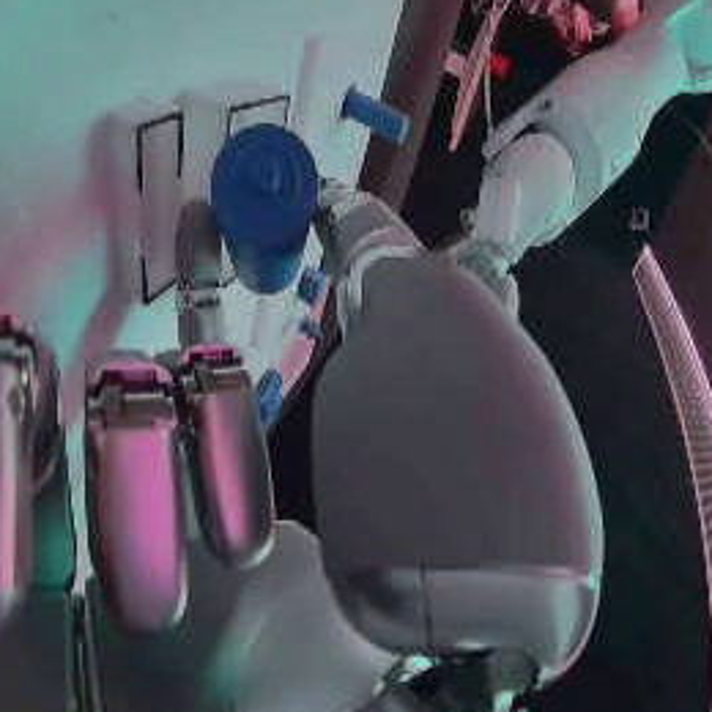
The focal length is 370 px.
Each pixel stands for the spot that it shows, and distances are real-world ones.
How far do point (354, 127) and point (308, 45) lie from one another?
0.111m

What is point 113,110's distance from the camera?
81 millimetres

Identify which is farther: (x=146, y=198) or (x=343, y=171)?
(x=343, y=171)

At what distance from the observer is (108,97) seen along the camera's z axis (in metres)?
0.077

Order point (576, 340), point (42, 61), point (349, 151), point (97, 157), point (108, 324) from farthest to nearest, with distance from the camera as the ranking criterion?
point (576, 340), point (349, 151), point (108, 324), point (97, 157), point (42, 61)

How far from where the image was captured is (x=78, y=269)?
0.306ft

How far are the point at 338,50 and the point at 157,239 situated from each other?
0.502 ft

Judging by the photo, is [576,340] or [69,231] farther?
[576,340]

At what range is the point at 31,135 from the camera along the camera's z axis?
60 millimetres

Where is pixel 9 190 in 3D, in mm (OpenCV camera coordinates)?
(-84, -32, 60)

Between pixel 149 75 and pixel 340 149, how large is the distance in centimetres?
18.8

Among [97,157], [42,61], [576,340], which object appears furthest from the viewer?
[576,340]

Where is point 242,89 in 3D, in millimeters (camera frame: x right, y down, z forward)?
(-44, -88, 131)

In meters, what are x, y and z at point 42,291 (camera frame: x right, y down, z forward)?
(-0.092, -0.014, 0.083)

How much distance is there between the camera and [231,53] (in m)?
0.115

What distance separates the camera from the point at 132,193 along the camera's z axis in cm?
9.3

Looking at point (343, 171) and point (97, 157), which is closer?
point (97, 157)

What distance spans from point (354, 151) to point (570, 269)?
2.399 meters

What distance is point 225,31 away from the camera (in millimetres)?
107

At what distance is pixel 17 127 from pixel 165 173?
0.160 ft

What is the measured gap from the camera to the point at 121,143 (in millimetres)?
86

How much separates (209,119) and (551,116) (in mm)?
373

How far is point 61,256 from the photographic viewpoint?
0.278ft
